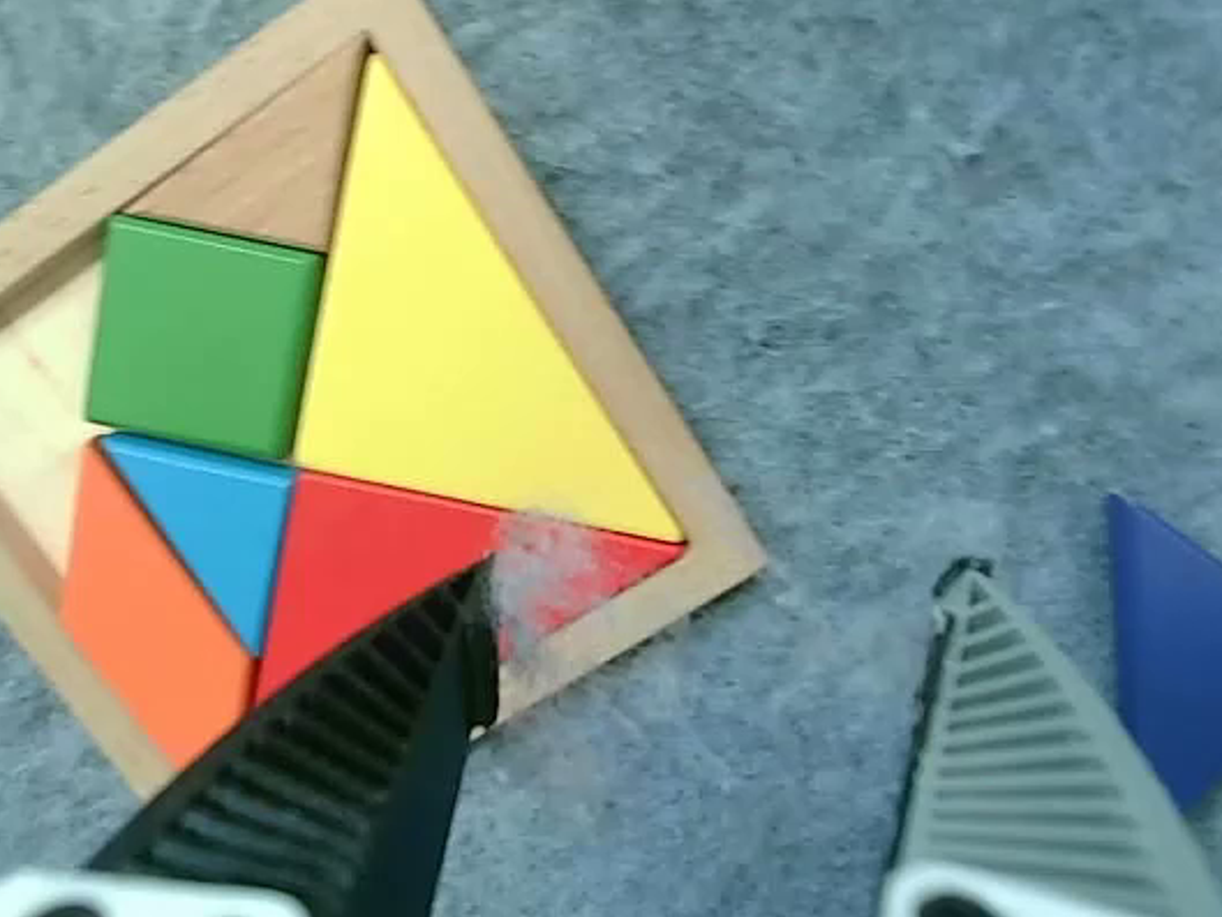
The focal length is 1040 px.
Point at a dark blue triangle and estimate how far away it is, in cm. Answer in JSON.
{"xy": [1195, 634], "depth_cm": 17.6}
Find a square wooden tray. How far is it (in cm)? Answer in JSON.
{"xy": [548, 266], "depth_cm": 17.0}
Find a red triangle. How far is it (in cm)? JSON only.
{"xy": [377, 560], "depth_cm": 18.1}
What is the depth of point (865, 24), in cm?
16.8
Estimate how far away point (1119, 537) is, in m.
0.178
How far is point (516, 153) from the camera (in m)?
0.175
